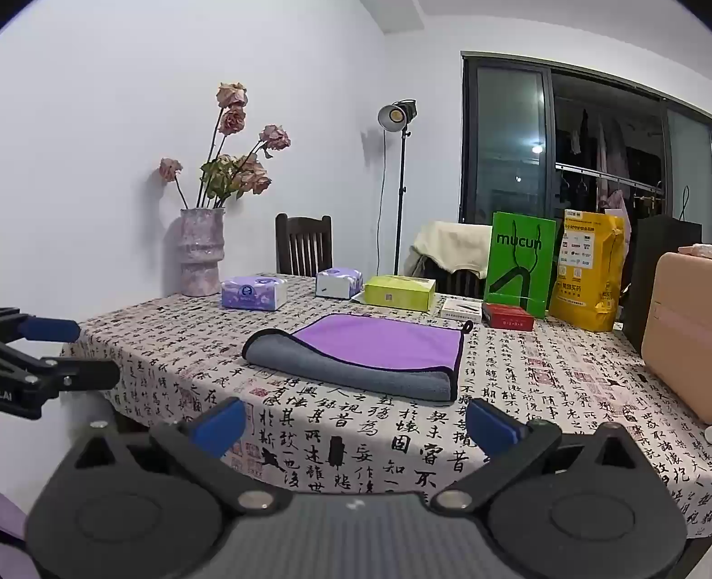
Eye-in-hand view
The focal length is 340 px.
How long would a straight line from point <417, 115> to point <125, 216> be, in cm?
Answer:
Roughly 207 cm in a straight line.
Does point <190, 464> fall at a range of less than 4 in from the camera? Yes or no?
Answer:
Yes
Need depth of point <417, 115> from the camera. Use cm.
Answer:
I'd estimate 216 cm.
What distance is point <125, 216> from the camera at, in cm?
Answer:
69 cm.
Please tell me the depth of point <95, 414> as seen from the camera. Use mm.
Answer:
Around 612 mm.
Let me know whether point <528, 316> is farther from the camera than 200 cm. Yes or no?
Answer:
No
